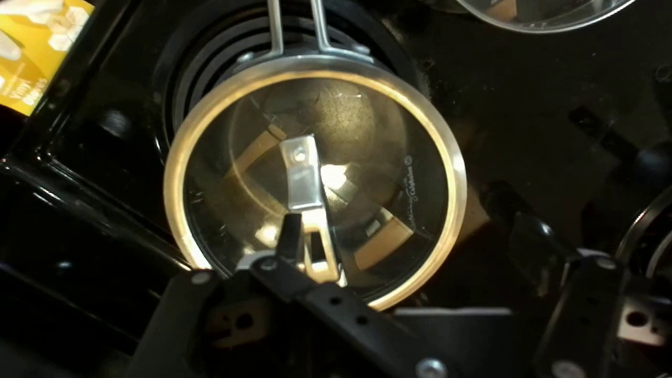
Query: How far off is the surface at 421,248 from whoever took this picture? Roughly is fine.
Result: 265 millimetres
Query: What's the distance between the surface at 307,305 and the lid near 362,123? Roughly is fine.
Result: 254 millimetres
Query: Relative to the camera, is the surface at 307,305 farther off than the surface at 74,131?
Result: no
Query: What's the z-distance of the lid near 362,123 from the camera? Roughly is fine.
Result: 328 millimetres
Query: The surface at 619,321 or the surface at 198,217: which one is nearer the camera?
Result: the surface at 619,321
